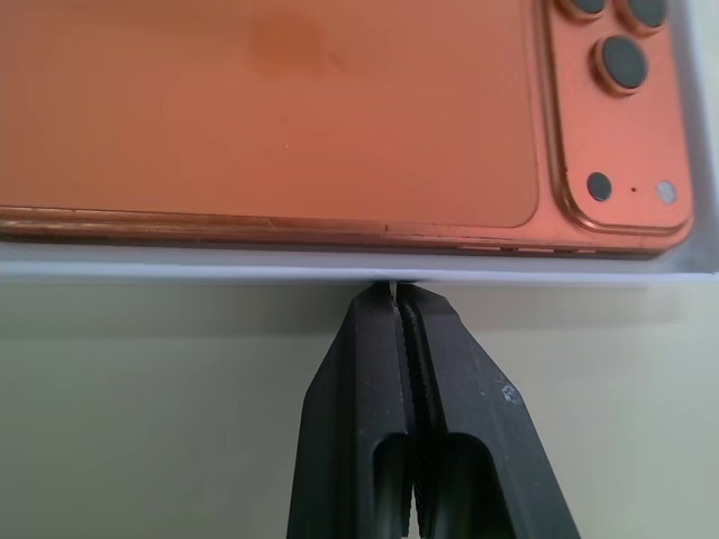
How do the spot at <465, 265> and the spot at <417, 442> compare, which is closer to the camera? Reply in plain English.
The spot at <417, 442> is closest.
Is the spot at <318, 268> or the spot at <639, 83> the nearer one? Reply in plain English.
The spot at <318, 268>, I think.
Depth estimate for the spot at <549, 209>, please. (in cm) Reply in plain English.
Maybe 10.0 cm.
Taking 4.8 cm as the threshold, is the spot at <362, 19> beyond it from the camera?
Yep
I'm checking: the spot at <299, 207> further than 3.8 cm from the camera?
Yep
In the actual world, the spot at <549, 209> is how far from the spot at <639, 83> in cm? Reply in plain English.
4.2 cm
